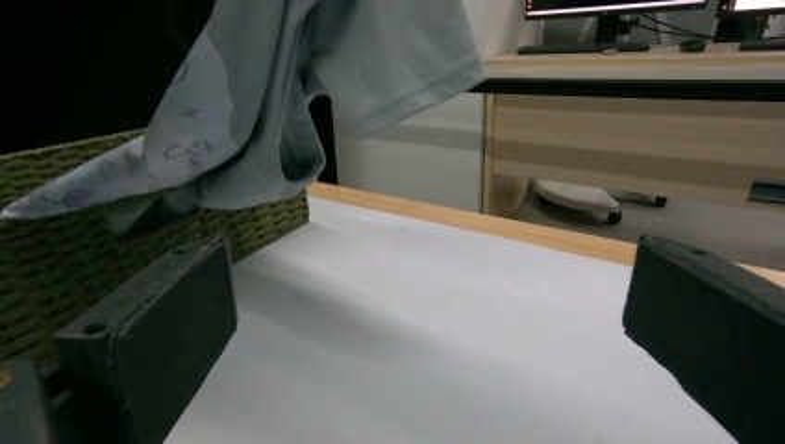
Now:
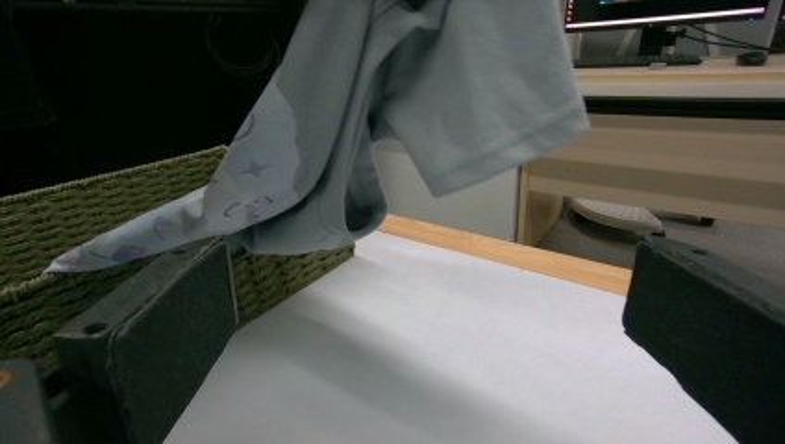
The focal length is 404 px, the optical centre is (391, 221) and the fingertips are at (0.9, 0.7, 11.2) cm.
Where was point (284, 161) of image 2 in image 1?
[219, 106]
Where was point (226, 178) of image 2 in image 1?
[164, 120]
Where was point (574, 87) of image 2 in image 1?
[473, 42]
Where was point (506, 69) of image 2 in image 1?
[412, 25]
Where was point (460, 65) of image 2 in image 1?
[373, 22]
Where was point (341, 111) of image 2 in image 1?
[270, 62]
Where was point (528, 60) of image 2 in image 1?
[430, 17]
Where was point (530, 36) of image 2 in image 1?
out of view
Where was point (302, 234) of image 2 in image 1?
[244, 181]
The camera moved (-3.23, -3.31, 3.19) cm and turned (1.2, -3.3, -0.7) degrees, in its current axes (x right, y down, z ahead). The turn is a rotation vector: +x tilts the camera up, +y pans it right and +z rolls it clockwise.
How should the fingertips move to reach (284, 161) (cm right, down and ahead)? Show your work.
Match in image 1: (219, 106)
Lens distortion: small
With the camera's turn undone = (219, 106) rotated by (-1.2, 3.3, 0.7) degrees = (248, 116)
Shift in y = 116 - 161 = -45 px
Pixels from centre = 116 - 221 = -105 px
Depth = (focal length * move down - pixels from centre * move ahead) / shift = (404 * (-3.31) - (-105) * 3.19) / (-45) = (-1337.24 - (-334.95)) / (-45) = -1002.29 / (-45) = 22.3 cm
Right of the camera = (x - centre x) * depth / focal length = (284 - 391) * 22.3 / 404 = -5.9 cm
Down from the camera = (y - centre y) * depth / focal length = (161 - 221) * 22.3 / 404 = -3.3 cm
From the fingertips = (right, down, depth) - fingertips = (-5.9, -3.3, 22.3) - (0.9, 0.7, 11.2) = (-6.8, -4.0, 11.1) cm
Between the fingers? no
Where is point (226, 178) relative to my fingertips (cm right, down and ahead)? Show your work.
Match in image 1: (164, 120)
Lens distortion: small
With the camera's turn undone = (164, 120) rotated by (-1.2, 3.3, 0.7) degrees = (196, 129)
Shift in y = 129 - 178 = -49 px
Pixels from centre = 129 - 221 = -92 px
Depth = (focal length * move down - pixels from centre * move ahead) / shift = (404 * (-3.31) - (-92) * 3.19) / (-49) = (-1337.24 - (-293.48)) / (-49) = -1043.76 / (-49) = 21.3 cm
Right of the camera = (x - centre x) * depth / focal length = (226 - 391) * 21.3 / 404 = -8.7 cm
Down from the camera = (y - centre y) * depth / focal length = (178 - 221) * 21.3 / 404 = -2.3 cm
From the fingertips = (right, down, depth) - fingertips = (-8.7, -2.3, 21.3) - (0.9, 0.7, 11.2) = (-9.6, -3.0, 10.1) cm
Between the fingers? no
